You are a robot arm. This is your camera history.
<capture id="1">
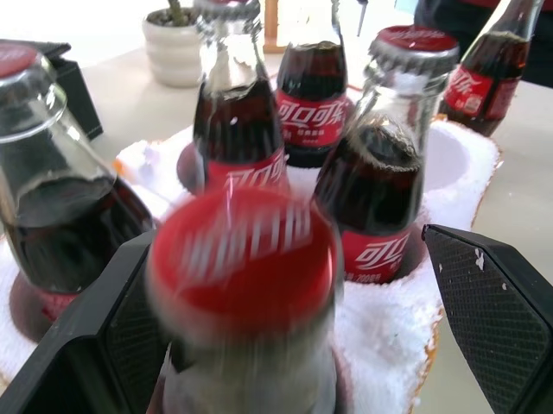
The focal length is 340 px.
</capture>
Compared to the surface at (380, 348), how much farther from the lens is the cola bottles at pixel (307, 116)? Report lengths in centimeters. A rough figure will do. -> 10 cm.
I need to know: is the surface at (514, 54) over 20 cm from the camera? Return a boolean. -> True
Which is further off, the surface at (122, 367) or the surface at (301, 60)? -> The surface at (301, 60).
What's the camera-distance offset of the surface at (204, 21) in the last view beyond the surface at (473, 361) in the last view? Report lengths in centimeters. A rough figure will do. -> 7 cm.
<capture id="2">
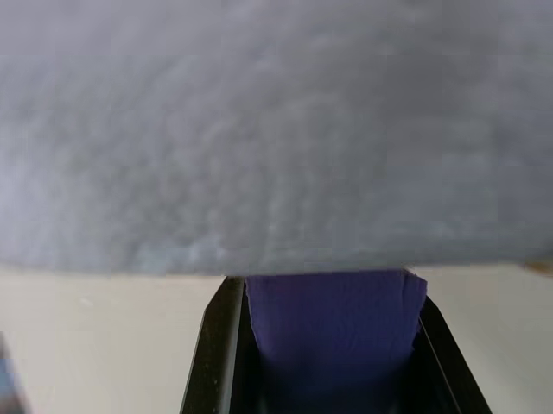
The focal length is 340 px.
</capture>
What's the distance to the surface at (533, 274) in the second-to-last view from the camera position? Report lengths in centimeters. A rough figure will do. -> 7 cm.
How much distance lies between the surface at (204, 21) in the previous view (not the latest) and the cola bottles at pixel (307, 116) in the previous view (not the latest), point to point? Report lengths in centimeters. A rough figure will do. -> 10 cm.
